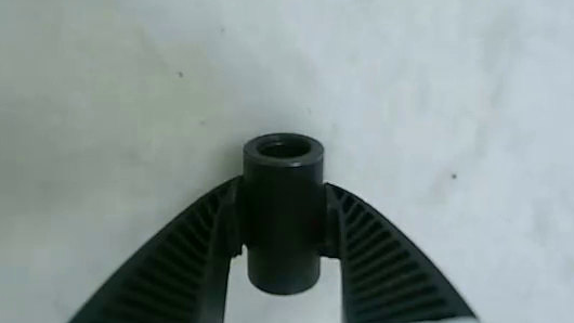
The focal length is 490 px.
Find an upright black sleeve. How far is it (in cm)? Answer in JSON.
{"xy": [282, 214], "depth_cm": 11.5}
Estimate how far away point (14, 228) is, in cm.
12.7
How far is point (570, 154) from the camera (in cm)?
12.7
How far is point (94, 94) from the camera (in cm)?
11.8
